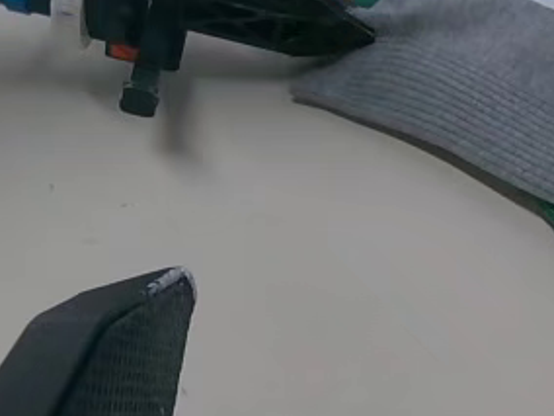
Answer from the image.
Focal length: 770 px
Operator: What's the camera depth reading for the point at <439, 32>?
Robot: 11.2 inches
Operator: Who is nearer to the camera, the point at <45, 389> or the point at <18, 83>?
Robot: The point at <45, 389>
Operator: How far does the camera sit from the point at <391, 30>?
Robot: 11.5 inches
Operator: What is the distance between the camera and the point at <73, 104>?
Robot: 12.1 inches
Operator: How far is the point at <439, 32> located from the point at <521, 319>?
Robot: 4.7 inches
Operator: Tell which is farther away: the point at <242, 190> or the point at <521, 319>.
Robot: The point at <242, 190>
